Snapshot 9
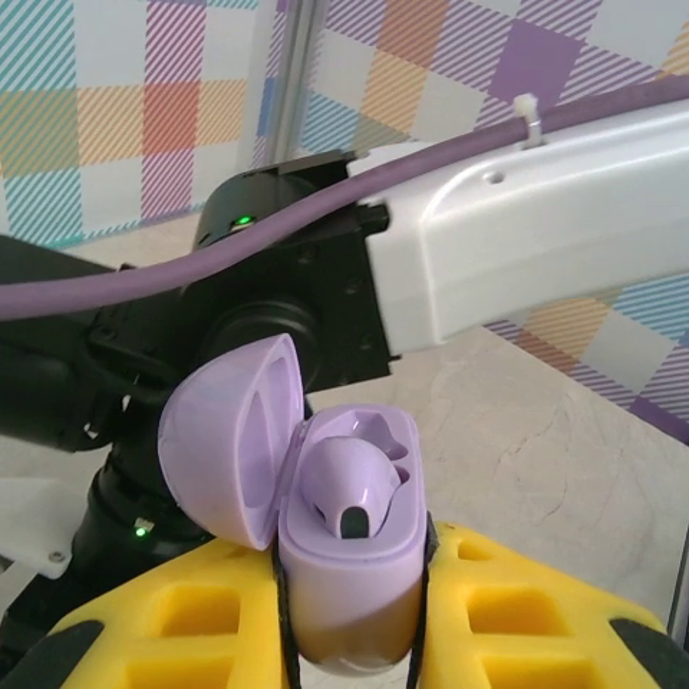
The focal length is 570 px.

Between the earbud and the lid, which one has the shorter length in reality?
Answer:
the earbud
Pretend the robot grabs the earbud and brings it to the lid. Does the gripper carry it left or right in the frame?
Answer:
left
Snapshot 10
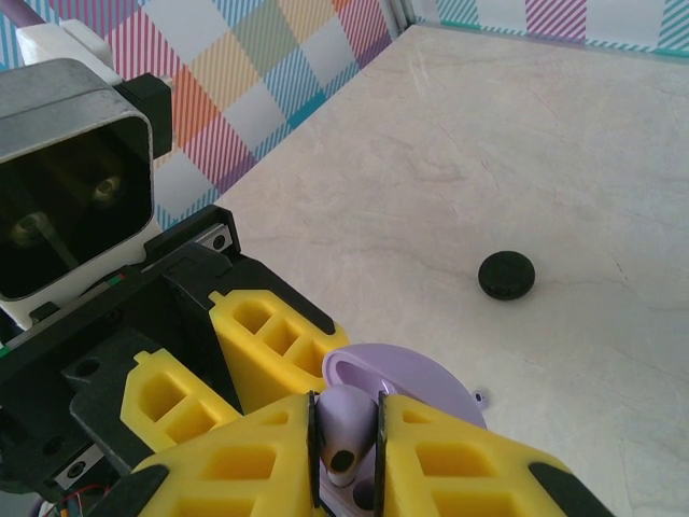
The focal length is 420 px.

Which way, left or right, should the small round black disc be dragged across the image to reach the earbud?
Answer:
left
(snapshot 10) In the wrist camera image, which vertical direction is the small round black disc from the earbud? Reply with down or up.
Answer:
up
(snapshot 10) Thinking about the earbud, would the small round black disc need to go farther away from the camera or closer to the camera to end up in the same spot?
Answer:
closer
